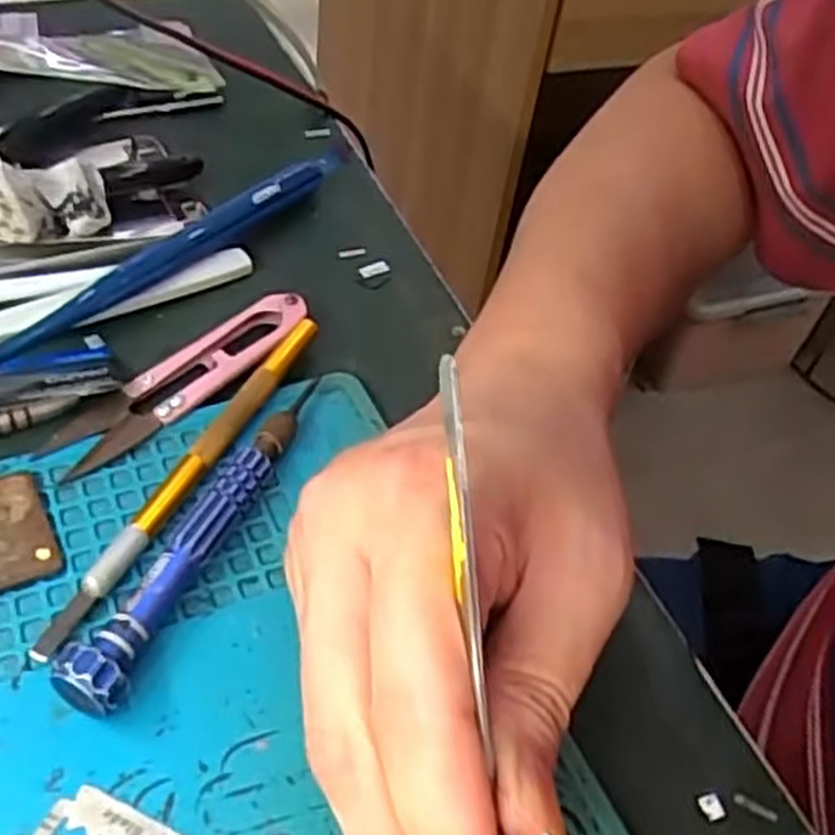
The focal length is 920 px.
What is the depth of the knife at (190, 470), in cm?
27.0
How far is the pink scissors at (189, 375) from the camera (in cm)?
29.6
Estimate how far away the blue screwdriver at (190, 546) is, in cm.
25.4
